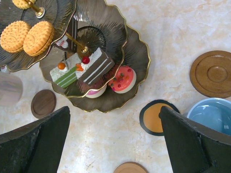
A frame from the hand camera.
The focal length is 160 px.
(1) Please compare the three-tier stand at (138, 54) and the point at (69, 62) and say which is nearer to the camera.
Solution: point at (69, 62)
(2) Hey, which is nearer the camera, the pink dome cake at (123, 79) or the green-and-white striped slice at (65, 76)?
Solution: green-and-white striped slice
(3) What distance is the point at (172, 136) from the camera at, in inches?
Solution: 4.5
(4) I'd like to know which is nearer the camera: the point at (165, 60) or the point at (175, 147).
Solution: point at (175, 147)
